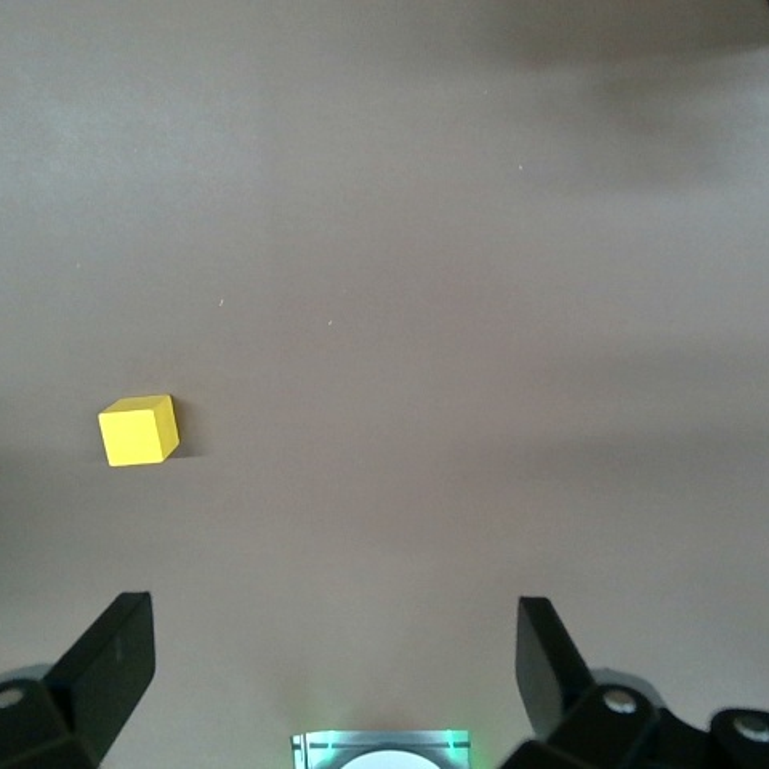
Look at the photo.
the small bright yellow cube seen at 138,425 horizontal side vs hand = left
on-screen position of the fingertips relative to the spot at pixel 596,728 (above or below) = above
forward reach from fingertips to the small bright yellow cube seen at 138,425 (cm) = 37.6
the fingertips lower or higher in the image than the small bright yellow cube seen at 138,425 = lower
